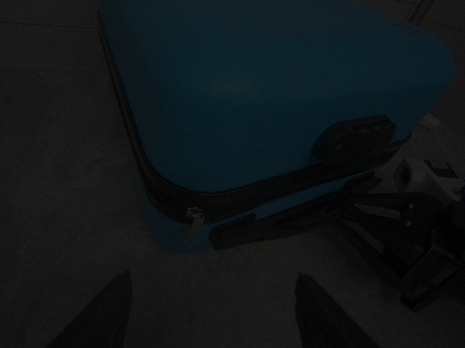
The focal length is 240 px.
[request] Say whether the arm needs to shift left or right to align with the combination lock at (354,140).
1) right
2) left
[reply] 1
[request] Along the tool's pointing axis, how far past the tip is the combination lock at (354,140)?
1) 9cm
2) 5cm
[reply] 1
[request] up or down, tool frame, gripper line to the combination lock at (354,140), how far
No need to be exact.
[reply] up: 2cm
